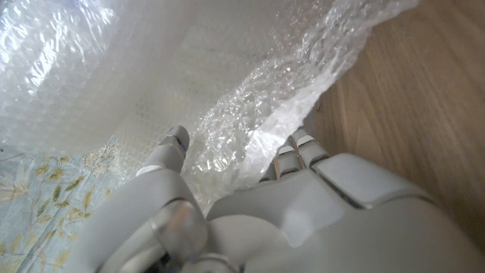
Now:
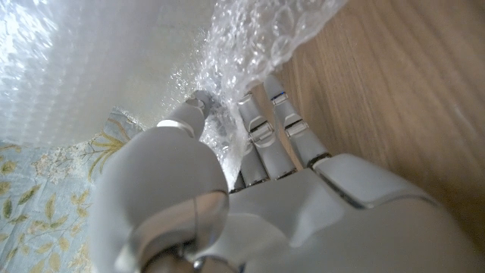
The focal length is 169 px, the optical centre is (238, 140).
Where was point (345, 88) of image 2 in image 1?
[409, 102]
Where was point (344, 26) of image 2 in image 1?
[407, 33]
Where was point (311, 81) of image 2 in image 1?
[359, 97]
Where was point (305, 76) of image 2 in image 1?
[352, 93]
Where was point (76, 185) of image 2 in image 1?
[112, 181]
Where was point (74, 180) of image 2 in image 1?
[111, 177]
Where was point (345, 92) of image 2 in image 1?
[409, 106]
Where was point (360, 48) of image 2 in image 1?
[433, 54]
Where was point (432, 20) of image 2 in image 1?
out of view
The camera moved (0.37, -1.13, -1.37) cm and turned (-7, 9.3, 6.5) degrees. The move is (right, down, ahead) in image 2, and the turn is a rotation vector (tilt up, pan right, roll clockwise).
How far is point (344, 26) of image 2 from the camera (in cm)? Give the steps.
Match in image 1: (407, 33)
Lens distortion: small, but non-square pixels can throw off triangulation
Estimated depth: about 15.5 cm
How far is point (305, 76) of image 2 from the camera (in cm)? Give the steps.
Match in image 1: (352, 93)
Lens distortion: small, but non-square pixels can throw off triangulation
Estimated depth: about 21.3 cm
